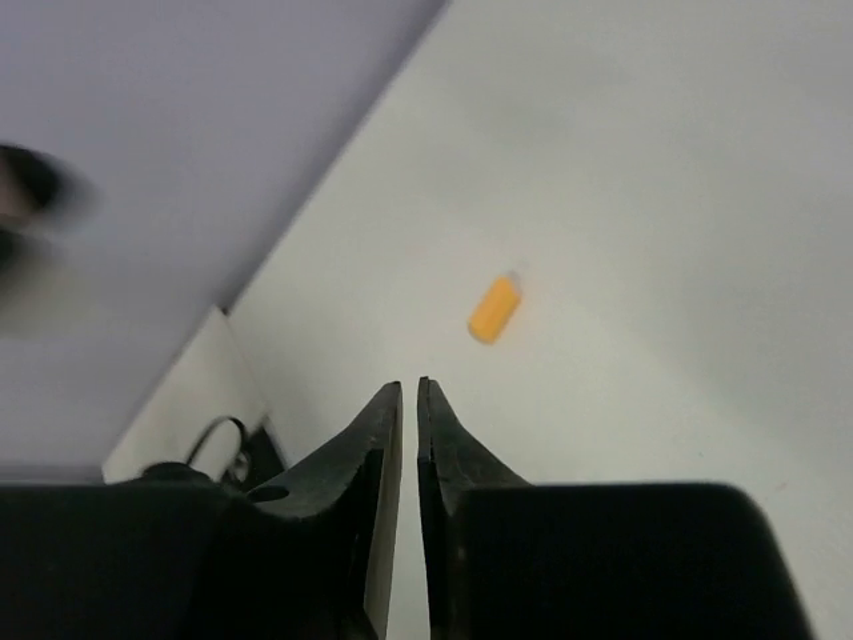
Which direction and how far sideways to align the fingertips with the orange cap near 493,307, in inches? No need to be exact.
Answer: 2 in to the right.
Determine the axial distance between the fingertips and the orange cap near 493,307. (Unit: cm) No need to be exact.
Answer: 16 cm.
